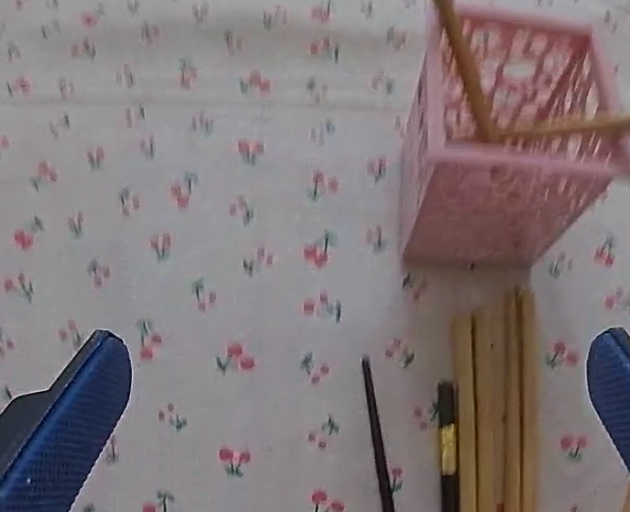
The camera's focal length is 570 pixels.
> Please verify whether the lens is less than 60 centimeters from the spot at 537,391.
Yes.
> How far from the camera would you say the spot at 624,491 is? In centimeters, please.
Approximately 22.3 centimeters.
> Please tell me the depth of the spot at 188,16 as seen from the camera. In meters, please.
Approximately 0.321 meters.
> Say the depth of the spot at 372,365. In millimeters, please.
Somewhere near 249 millimeters.
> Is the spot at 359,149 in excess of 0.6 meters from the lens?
No.
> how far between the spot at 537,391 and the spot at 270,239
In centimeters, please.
Just about 14.4 centimeters.
